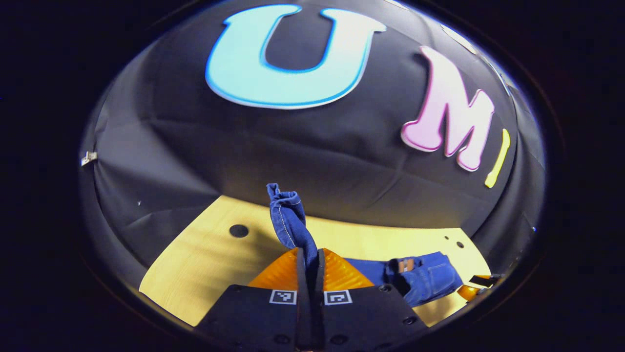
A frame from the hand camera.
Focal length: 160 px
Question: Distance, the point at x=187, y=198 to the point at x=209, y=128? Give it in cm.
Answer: Best guess: 30.0 cm.

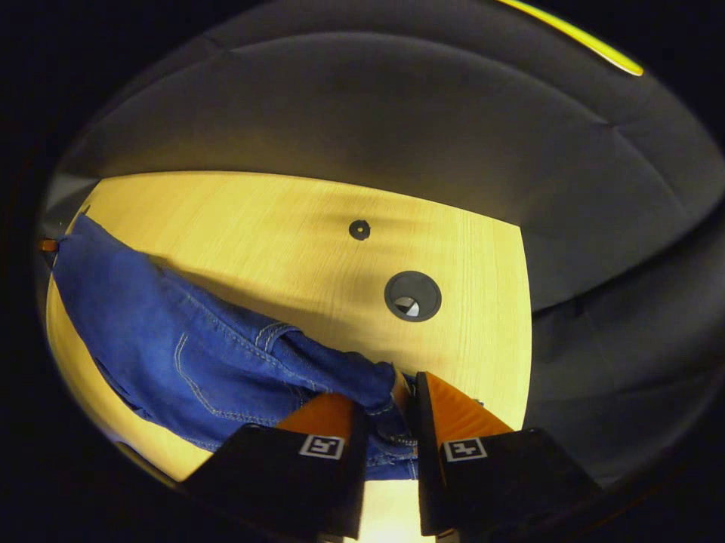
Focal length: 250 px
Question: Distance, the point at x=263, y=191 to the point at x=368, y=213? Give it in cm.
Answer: Best guess: 15.9 cm.

